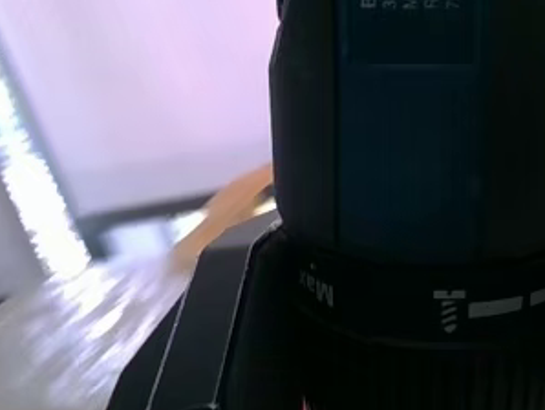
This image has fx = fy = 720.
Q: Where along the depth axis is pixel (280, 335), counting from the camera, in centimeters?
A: Somewhere near 8.3 cm.
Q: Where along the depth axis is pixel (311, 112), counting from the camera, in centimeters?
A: Somewhere near 7.2 cm.
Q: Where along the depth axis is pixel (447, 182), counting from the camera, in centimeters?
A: Somewhere near 6.9 cm.
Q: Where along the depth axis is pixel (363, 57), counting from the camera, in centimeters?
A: Somewhere near 6.7 cm.
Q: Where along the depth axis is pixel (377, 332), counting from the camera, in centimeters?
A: Somewhere near 7.8 cm.
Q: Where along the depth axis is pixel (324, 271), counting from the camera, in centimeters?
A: Somewhere near 7.9 cm.
